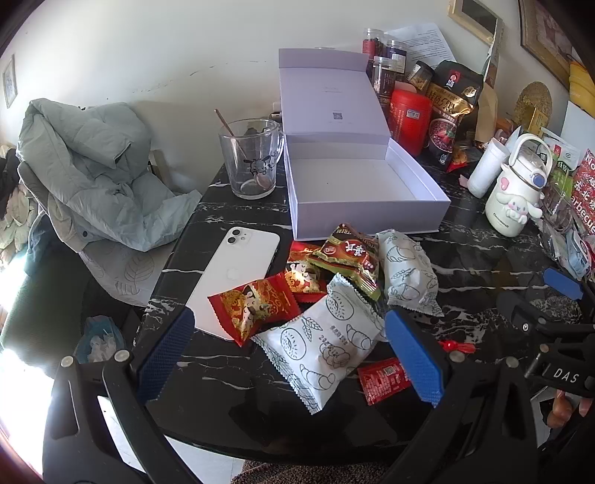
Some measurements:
Estimate the distance between the camera and the spot at x=124, y=259. Reply in plain English.
Answer:
The spot at x=124, y=259 sits 0.562 m from the camera.
what depth is the spot at x=259, y=266 at
Reply in plain English.
Answer:
The photo places the spot at x=259, y=266 at a depth of 0.254 m.
Work out how far the spot at x=420, y=374 is from the camera's viewpoint. Reply in plain English.
Answer:
The estimated depth of the spot at x=420, y=374 from the camera is 0.065 m.
Please tell me the depth of the spot at x=404, y=223 as seen from the camera. Reply in plain English.
Answer:
From the lens, the spot at x=404, y=223 is about 0.282 m away.
Distance from camera to the spot at x=147, y=73: does it exceed 1 m? (Y/N)
Answer:
N
how far away is the spot at x=427, y=217 from the camera in this shot
Reply in plain English.
Answer:
Looking through the camera, the spot at x=427, y=217 is about 0.276 m away.
What's the spatial distance between the spot at x=124, y=259 and the spot at x=147, y=73? Reply in plain English.
Answer:
Taking depth into account, the spot at x=124, y=259 and the spot at x=147, y=73 are 0.647 m apart.
From the camera's point of view, is the spot at x=418, y=158 more than 0.91 m away? (Y/N)
Answer:
N
